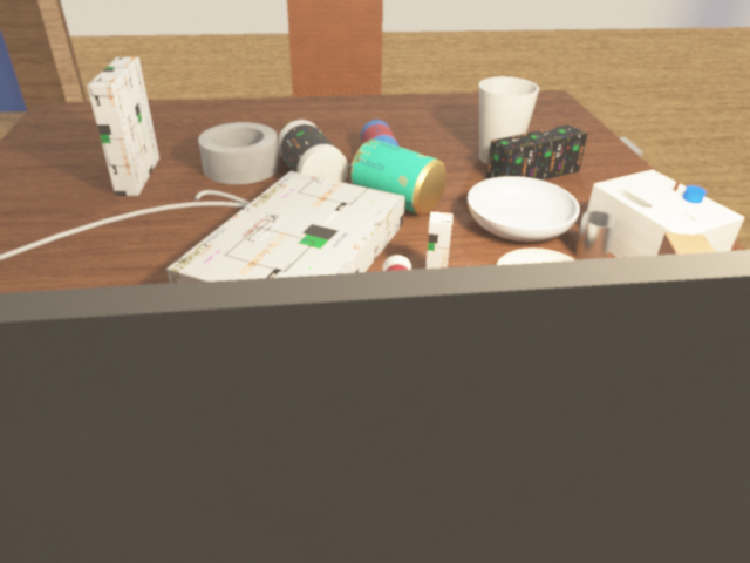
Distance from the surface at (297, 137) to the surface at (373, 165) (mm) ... 131
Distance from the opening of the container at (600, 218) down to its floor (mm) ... 46
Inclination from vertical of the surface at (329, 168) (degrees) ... 0
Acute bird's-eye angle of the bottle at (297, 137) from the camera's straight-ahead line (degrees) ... 25
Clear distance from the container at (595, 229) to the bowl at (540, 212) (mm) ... 15
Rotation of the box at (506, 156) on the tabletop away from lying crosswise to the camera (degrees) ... 27
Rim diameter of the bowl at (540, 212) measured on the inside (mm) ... 133
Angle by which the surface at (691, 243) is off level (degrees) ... 0
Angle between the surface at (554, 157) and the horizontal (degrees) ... 90
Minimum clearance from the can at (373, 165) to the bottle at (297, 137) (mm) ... 17
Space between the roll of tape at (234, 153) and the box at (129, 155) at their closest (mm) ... 73
